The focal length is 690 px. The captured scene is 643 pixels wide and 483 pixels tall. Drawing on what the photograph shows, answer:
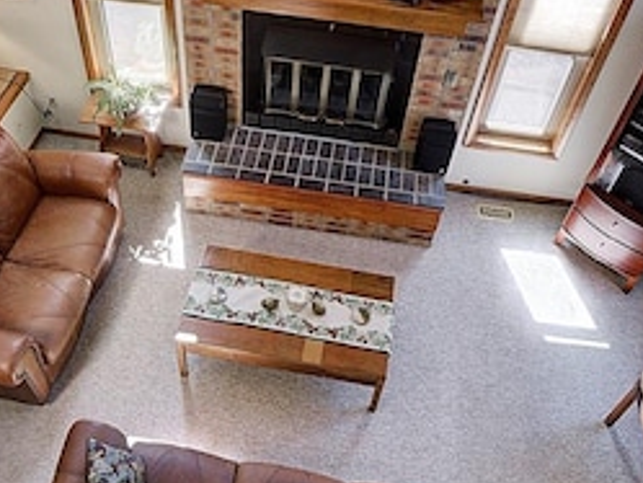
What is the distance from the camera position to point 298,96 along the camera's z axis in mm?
4686

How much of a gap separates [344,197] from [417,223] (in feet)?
1.72

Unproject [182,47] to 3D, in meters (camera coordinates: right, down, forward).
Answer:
(-0.95, -1.33, 4.52)

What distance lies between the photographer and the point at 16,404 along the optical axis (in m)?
3.83

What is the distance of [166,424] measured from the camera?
3847mm

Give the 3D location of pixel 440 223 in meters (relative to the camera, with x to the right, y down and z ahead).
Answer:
(0.84, -0.15, 4.94)

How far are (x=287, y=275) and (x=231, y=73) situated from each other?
4.97 ft

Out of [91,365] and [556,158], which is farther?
[556,158]

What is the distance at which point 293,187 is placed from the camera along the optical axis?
4.59 m

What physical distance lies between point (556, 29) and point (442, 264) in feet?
5.54

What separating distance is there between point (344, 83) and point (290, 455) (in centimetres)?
237

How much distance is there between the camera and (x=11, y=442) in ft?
12.1

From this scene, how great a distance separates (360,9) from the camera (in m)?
3.85

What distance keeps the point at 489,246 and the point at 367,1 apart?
197cm

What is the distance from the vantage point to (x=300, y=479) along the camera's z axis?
3247 mm

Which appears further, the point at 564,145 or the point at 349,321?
the point at 564,145

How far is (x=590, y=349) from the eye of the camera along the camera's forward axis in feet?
14.4

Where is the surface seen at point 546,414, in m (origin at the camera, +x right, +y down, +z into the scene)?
(1.28, 0.97, 4.07)

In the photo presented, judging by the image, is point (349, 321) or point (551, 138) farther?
point (551, 138)

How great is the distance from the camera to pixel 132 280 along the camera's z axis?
14.5ft

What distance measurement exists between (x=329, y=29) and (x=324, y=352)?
78.9 inches
